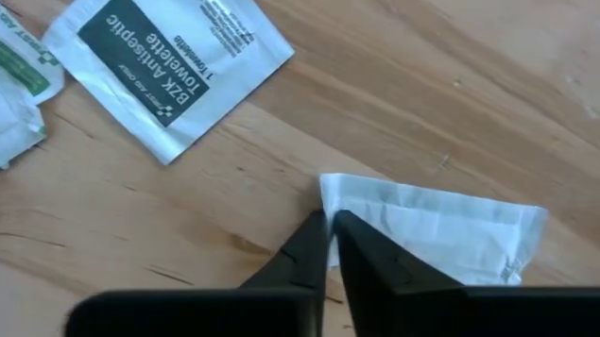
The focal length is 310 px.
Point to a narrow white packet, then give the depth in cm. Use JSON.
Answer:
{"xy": [427, 226], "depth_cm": 10.6}

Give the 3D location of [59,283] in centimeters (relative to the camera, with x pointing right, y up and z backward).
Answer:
(-8.3, -4.0, -10.6)

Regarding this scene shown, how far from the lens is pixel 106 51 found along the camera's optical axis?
8.7cm

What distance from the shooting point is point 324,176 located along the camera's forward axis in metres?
0.099

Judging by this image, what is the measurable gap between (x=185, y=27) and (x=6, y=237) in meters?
0.091

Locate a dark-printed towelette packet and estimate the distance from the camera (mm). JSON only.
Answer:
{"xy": [167, 64], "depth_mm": 89}

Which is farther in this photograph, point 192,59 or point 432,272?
point 192,59

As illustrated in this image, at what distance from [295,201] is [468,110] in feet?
0.204

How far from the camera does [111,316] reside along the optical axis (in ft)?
0.117

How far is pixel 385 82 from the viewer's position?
92 mm

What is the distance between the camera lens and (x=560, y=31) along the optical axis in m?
0.090

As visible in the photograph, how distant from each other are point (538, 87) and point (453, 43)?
32mm

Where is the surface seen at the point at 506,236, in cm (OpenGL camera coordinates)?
(7.4, -2.4, -10.7)

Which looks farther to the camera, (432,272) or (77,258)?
(77,258)

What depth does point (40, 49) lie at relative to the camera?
0.087 m

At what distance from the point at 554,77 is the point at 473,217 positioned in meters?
0.051

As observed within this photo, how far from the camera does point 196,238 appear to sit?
0.103 metres

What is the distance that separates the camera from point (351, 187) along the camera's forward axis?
10.1 centimetres
